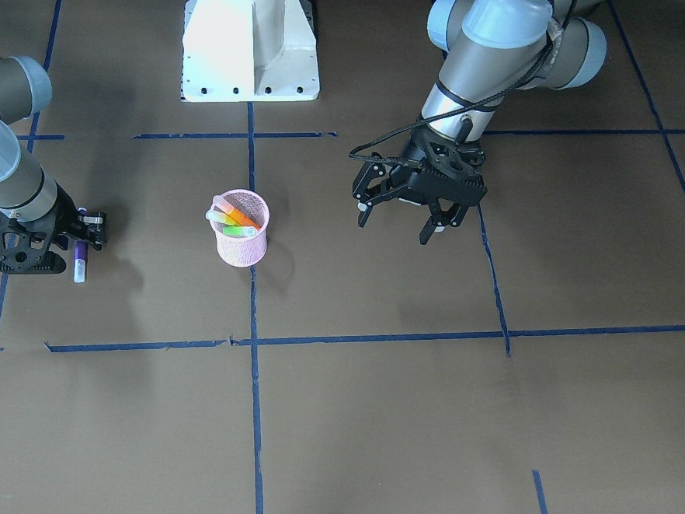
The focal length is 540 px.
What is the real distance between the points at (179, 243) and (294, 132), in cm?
30.9
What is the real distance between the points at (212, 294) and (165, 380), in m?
0.153
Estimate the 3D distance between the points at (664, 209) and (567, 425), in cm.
46.3
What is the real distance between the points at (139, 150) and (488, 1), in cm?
65.1
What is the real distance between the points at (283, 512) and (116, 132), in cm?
71.1
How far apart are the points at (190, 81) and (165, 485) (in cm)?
71.9
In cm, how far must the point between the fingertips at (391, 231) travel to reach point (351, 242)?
17.2
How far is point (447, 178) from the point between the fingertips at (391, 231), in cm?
18.4
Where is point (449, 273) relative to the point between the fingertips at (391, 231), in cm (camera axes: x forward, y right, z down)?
15.1, 12.6, 5.7
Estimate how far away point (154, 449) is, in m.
0.762
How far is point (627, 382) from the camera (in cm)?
83.5
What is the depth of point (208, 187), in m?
0.947
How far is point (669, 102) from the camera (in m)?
1.072
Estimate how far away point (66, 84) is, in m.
1.020
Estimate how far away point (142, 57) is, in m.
1.064
